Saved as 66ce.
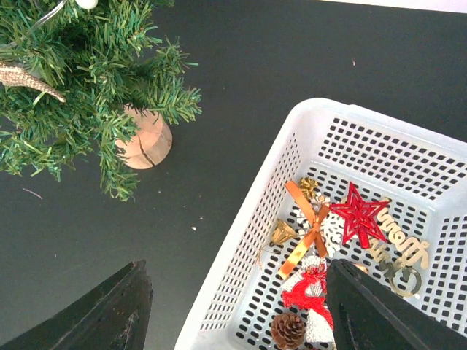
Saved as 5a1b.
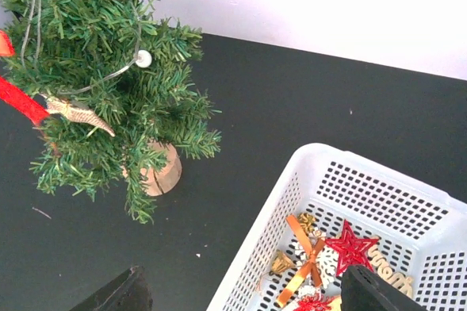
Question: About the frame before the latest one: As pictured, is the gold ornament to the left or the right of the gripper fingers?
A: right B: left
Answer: A

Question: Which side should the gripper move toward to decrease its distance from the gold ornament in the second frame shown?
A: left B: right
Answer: A

